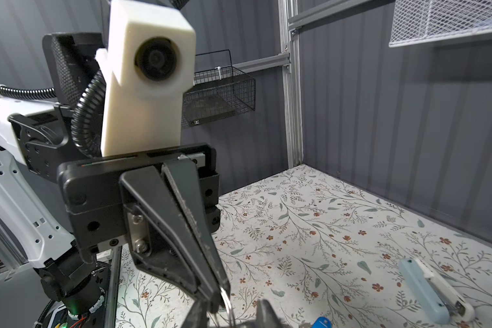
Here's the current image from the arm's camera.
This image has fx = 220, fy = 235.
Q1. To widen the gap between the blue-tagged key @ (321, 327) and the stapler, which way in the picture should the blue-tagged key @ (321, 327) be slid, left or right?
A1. Left.

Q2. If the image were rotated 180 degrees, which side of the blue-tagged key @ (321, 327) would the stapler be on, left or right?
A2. Left.

